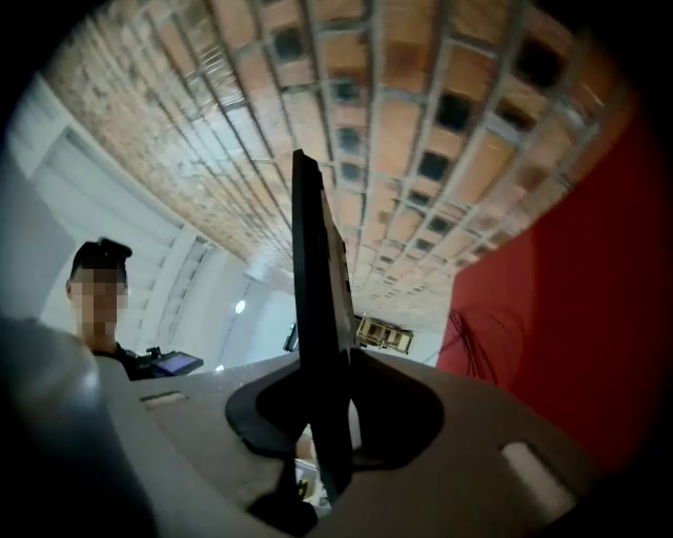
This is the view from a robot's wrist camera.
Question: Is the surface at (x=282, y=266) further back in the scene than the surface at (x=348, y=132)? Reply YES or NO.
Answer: YES.

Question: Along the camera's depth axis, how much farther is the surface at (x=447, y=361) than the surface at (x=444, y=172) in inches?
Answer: 4.4

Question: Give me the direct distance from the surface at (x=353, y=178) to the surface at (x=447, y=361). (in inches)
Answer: 16.8

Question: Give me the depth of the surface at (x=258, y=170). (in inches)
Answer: 11.5

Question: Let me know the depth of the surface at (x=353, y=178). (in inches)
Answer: 9.8

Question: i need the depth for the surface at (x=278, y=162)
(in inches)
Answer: 10.2

